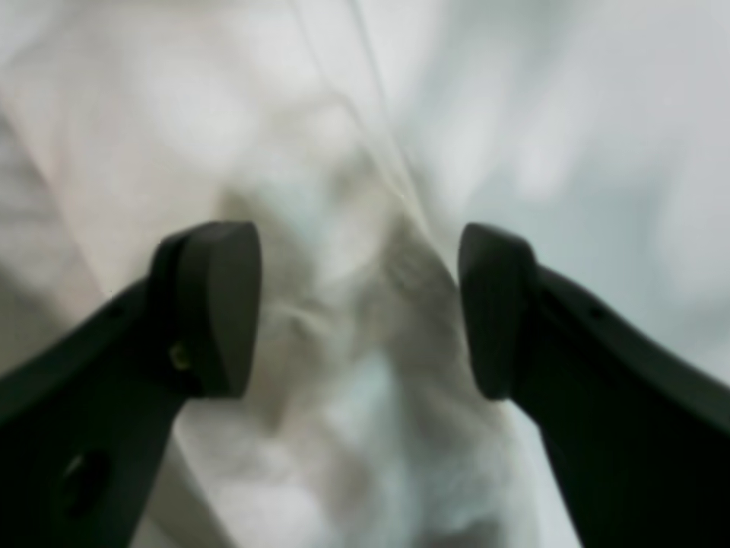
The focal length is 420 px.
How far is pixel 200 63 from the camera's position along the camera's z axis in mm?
138

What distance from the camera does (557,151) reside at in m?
0.152

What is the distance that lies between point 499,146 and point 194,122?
0.350 ft

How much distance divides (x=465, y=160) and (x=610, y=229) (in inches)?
2.26

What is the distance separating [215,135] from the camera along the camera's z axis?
0.138m

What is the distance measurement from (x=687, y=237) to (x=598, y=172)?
3.8 cm

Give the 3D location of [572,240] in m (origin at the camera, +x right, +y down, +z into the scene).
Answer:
(0.075, -0.012, 0.152)

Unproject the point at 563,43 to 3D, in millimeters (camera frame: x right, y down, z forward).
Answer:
(71, -83, 150)

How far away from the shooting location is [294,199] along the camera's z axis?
0.441ft

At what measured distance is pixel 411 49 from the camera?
0.485 feet

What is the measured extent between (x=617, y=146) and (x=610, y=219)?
2.6cm

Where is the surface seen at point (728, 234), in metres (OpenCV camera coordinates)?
(0.127, -0.014, 0.147)

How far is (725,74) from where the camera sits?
14.4cm

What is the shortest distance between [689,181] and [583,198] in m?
0.036

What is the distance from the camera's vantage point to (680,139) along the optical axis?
147 millimetres

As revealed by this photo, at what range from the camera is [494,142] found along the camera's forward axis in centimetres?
15.2

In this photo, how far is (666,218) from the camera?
149 millimetres

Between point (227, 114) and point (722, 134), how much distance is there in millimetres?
170
